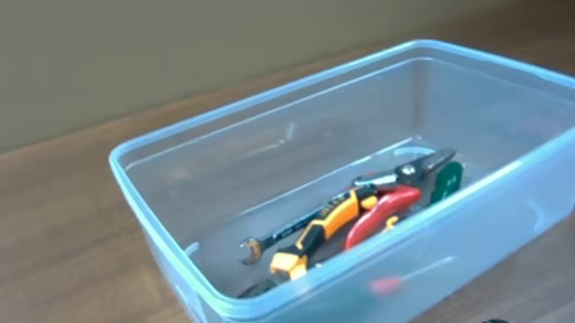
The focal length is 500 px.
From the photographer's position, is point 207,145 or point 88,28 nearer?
point 207,145

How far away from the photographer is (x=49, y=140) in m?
0.57

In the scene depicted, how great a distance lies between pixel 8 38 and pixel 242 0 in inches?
11.00

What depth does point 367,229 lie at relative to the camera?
0.38m

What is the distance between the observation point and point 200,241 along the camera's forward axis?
39.9cm

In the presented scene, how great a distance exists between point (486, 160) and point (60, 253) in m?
0.38

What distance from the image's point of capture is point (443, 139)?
482mm

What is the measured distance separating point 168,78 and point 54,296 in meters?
0.34

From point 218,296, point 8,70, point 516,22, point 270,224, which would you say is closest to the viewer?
point 218,296

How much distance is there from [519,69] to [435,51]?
77mm

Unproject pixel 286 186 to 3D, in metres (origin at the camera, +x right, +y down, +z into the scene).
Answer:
(-0.002, 0.022, 0.439)

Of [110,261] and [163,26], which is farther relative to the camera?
[163,26]

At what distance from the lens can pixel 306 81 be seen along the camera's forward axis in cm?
40.6

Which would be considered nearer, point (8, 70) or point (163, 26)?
point (8, 70)

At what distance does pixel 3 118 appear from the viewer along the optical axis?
541mm

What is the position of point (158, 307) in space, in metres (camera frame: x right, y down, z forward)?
(-0.092, 0.103, 0.343)

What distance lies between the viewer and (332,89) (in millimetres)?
422

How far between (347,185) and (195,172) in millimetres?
148

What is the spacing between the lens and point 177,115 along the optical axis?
602 mm

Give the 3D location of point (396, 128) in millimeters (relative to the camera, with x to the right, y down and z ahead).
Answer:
(103, -31, 486)

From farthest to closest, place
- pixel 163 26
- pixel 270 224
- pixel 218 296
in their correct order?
pixel 163 26 → pixel 270 224 → pixel 218 296

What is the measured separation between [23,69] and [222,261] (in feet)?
1.12

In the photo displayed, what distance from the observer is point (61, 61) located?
547 mm
